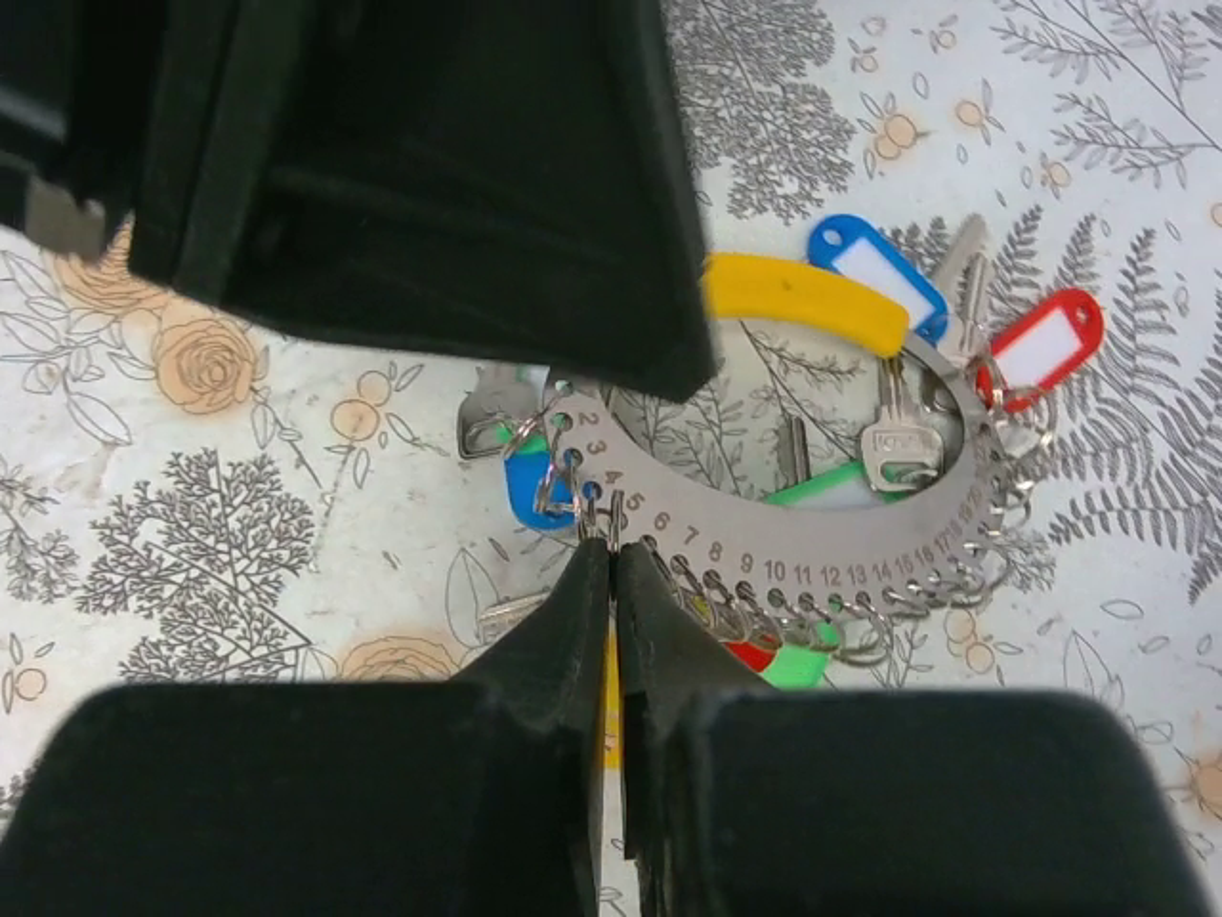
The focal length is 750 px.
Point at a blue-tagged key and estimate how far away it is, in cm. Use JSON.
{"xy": [846, 247], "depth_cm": 21.7}
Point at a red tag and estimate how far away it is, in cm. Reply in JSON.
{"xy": [1054, 339], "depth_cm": 22.0}
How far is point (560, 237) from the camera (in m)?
0.102
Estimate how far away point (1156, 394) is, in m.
0.222
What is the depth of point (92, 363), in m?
0.196
